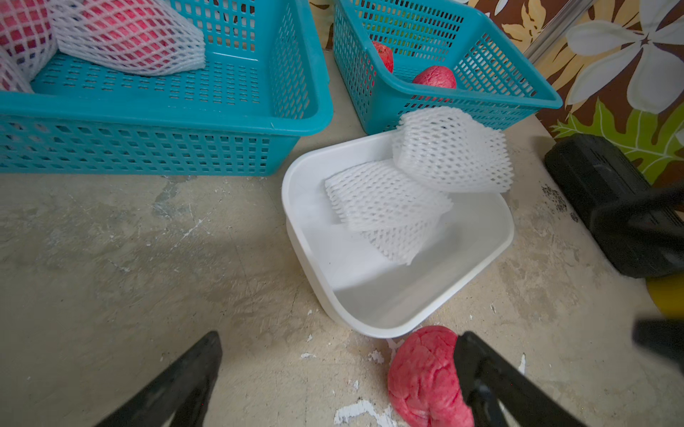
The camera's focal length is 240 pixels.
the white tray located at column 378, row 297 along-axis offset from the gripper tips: 12 centimeters.
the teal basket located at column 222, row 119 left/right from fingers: Left by 8 centimeters.
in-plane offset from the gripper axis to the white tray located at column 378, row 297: Right by 4 centimeters, down by 10 centimeters.
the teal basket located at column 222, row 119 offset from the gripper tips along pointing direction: 11 centimeters.
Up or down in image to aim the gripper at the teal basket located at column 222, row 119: Up.
